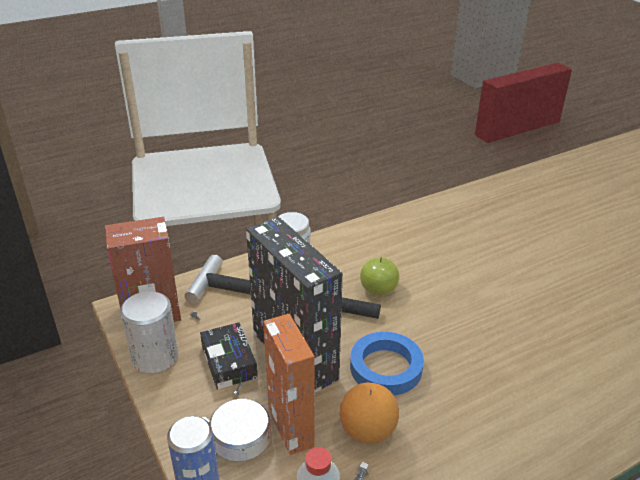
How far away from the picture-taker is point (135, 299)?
3.321 feet

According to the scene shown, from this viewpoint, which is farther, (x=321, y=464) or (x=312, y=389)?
(x=312, y=389)

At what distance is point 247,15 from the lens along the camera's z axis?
193.13 inches

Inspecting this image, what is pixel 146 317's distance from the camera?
0.980 m

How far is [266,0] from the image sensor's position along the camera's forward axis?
5.203 m

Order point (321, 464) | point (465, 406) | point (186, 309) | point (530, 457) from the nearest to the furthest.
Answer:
point (321, 464), point (530, 457), point (465, 406), point (186, 309)

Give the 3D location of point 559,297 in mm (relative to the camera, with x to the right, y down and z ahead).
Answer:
(425, 102, 1189)

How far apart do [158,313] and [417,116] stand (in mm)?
2789

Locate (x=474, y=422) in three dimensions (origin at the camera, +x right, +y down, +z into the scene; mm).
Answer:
(223, 263, 966)

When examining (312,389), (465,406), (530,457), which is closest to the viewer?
(312,389)

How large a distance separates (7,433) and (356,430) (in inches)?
54.97

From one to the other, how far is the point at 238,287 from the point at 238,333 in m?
0.133

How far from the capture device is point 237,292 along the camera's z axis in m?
1.195

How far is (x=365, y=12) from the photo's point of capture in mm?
4977

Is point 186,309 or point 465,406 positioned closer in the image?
point 465,406

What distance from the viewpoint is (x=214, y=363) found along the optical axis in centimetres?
101.0

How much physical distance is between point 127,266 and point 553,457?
68.1 cm

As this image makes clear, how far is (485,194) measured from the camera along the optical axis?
146.5 centimetres

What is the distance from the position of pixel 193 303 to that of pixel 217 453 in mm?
322

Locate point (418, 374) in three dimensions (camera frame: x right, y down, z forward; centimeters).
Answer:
(14.8, 20.2, 100.9)

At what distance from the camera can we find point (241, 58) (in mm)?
2140

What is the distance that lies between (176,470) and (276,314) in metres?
0.280
